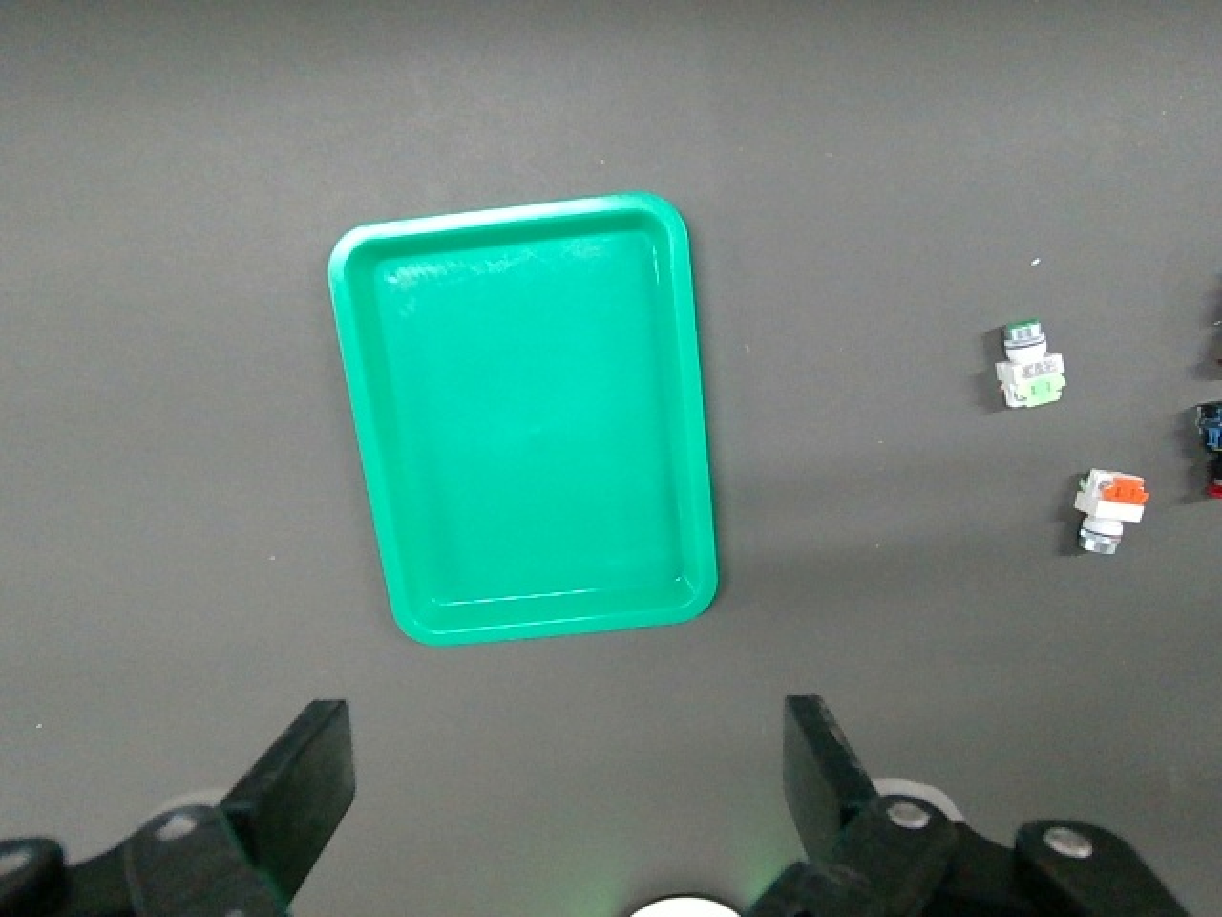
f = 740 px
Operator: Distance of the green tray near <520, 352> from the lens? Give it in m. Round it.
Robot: 0.58m
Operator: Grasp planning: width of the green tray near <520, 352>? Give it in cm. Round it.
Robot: 26cm
